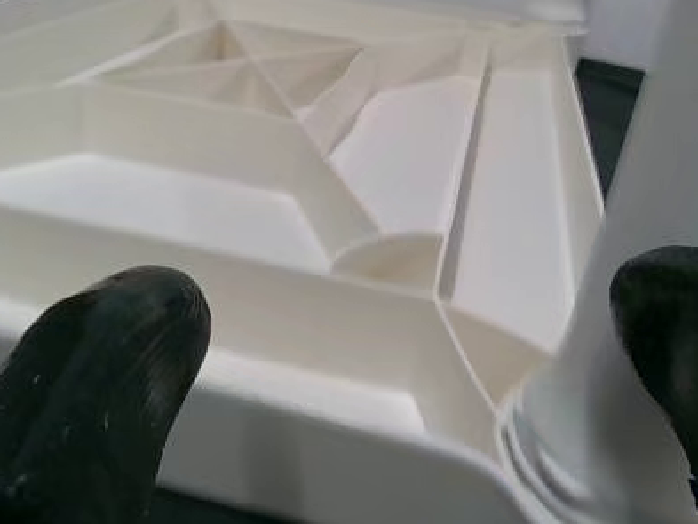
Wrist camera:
Question: What's the distance to the point at (308, 430) from the camera position in centimeters? Tell me briefly.
Answer: About 14.5 cm.

Question: What's the distance to the point at (137, 519) from the camera position in centimeters? Tell me briefly.
Answer: About 7.8 cm.

Question: What's the distance to the point at (645, 116) from the camera position in centimeters? Tell me briefly.
Answer: About 10.4 cm.

Question: What's the distance to the point at (194, 343) from the camera position in centimeters? Tell me briefly.
Answer: About 9.5 cm.

Question: What's the distance to the point at (555, 404) from the camera position in centimeters? Tell me briefly.
Answer: About 12.0 cm.

